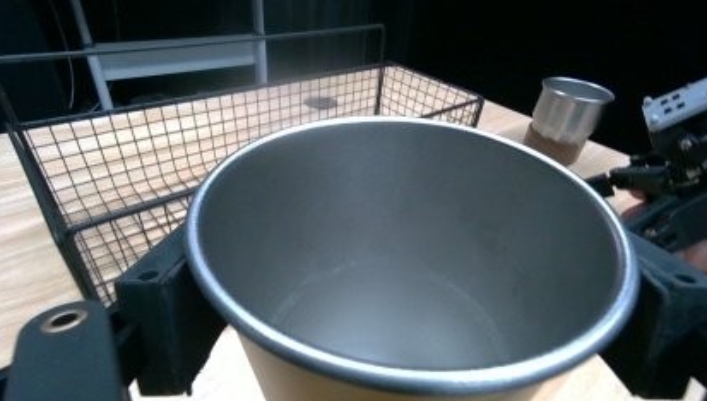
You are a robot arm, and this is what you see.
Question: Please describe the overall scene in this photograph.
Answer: A metal cup with a grey interior is held between the dark jaws of a gripper above a light wooden surface. Behind it stands a black wire basket, and another metal cup is on the right near a second mechanical device. The background is mostly dark, with a pale frame visible at the upper left.

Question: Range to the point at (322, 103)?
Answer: 53 cm, roughly.

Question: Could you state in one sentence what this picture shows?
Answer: The picture shows a gripper holding a metal cup over a wooden surface, with a wire basket and another cup beyond it.

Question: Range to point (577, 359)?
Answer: Estimated at 5 cm.

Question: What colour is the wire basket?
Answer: Black

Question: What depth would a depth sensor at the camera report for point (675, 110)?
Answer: About 25 cm from the camera.

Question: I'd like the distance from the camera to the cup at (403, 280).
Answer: About 13 cm from the camera.

